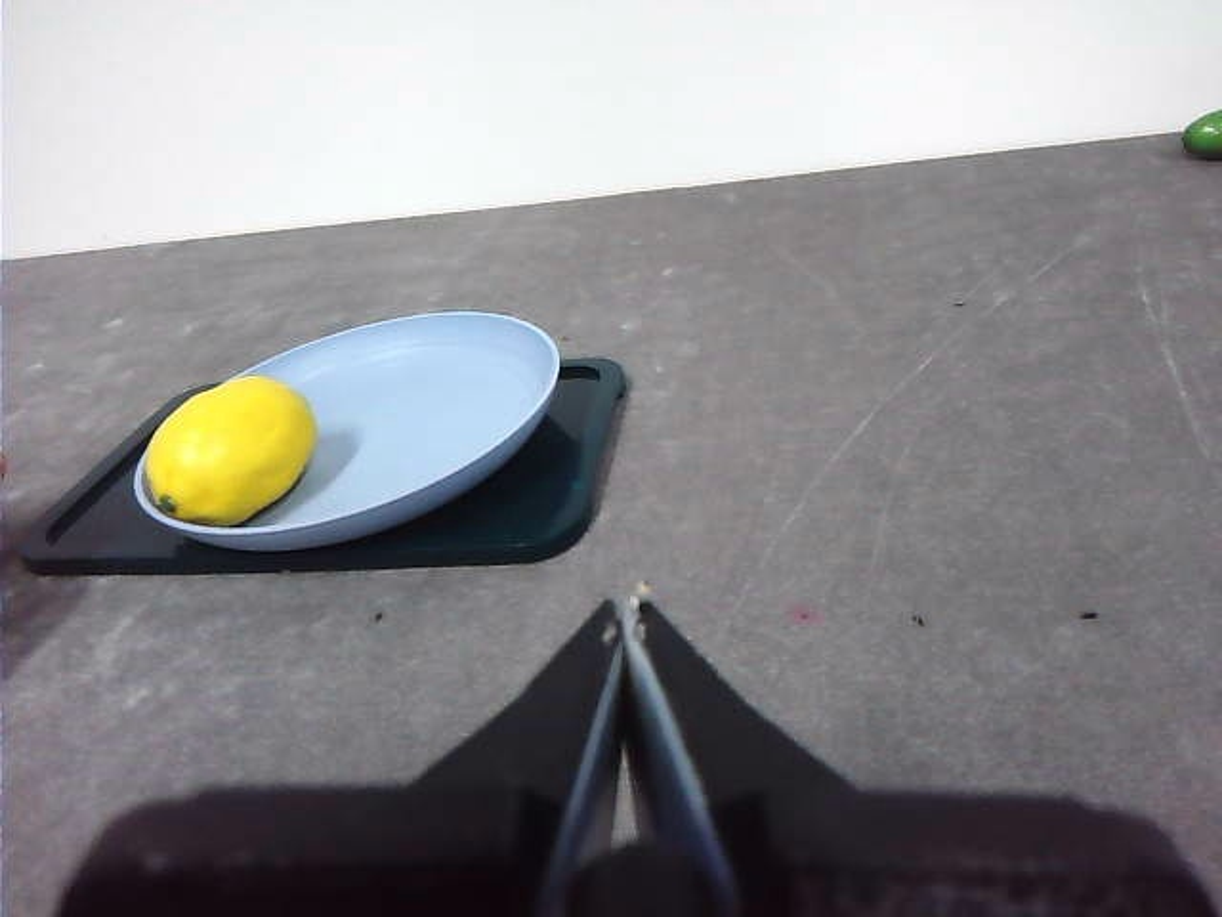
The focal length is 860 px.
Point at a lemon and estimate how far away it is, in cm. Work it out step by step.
Position in the image: (235, 444)
Edges: (194, 395), (264, 505)
Size in pixels = √((264 − 194)² + (505 − 395)²) = 130 px
Physical size ≈ 5.6 cm
Depth = focal length × physical size / size in pixels = 860 × 5.6 / 130 = 37.0 cm
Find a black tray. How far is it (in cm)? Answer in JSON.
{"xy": [531, 511], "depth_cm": 36.7}
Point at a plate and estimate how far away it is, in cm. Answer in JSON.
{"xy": [426, 402], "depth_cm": 44.6}
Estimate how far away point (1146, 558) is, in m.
0.30
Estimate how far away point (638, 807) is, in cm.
11.6
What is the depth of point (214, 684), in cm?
31.7
